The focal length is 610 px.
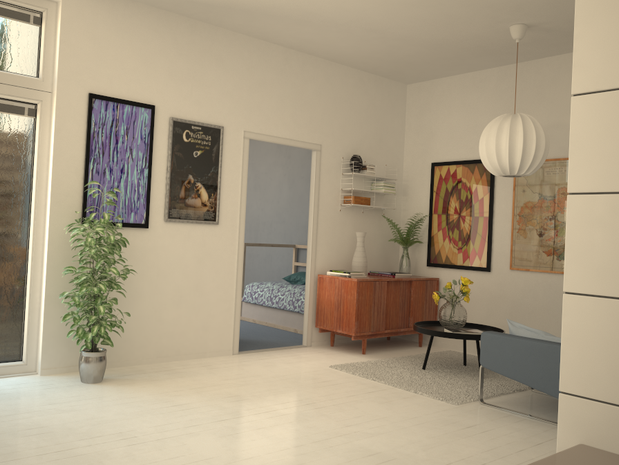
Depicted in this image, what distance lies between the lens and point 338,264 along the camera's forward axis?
21.0 feet

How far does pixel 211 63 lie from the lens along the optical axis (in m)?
5.30

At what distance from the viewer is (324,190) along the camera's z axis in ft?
20.5

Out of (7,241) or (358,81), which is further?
(358,81)

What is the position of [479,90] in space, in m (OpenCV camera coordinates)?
(1.76, -1.46, 6.33)

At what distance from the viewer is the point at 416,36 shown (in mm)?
5362

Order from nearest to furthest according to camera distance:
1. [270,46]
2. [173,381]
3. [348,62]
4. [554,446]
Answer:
[554,446], [173,381], [270,46], [348,62]

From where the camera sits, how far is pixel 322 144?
620 cm

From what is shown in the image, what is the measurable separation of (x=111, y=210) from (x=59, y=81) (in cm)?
101

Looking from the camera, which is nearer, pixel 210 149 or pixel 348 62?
pixel 210 149

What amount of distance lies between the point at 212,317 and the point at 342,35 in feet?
9.00

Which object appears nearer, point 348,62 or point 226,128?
point 226,128

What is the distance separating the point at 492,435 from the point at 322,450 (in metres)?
1.09

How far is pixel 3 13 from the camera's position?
4.29 metres

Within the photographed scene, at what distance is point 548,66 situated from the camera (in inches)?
228

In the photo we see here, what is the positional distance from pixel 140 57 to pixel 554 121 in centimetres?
375

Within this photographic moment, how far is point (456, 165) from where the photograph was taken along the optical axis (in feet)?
21.3

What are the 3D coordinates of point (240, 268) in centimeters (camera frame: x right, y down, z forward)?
(-63, 32, 556)

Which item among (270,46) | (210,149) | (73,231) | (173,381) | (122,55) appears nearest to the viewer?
(73,231)

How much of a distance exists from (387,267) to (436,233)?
0.69 metres

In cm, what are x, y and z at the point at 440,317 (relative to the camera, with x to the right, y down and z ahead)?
(114, 73, 535)

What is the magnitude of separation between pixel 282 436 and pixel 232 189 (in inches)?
104

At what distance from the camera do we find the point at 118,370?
472 cm
